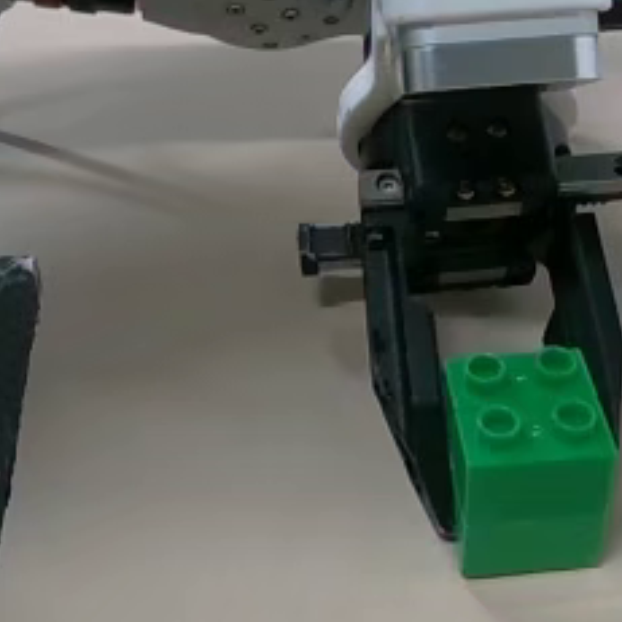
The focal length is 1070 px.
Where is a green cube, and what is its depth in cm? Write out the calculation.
Position in the image: (529, 437)
Edges: (525, 355), (542, 570)
Span in the image = √((542 - 525)² + (570 - 355)²) = 216 px
Physical span ≈ 4.7 cm
Depth = focal length · physical span / span in the image = 1070 · 4.7 / 216 = 23.3 cm
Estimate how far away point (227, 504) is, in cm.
25.1
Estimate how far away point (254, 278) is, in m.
0.312
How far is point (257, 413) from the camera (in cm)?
27.1
